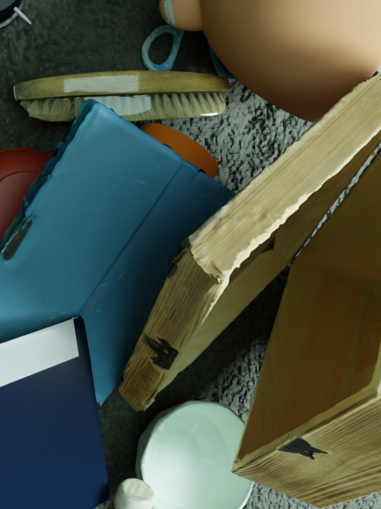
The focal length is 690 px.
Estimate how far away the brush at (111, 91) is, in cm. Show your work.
Opposite edges: (13, 96), (224, 96)
Real span across the line of sight ≈ 18.4 cm
Apparent span = 224 − 13 = 211 px
Depth = focal length × real span ÷ apparent span = 690 × 18.4 ÷ 211 = 60.2 cm
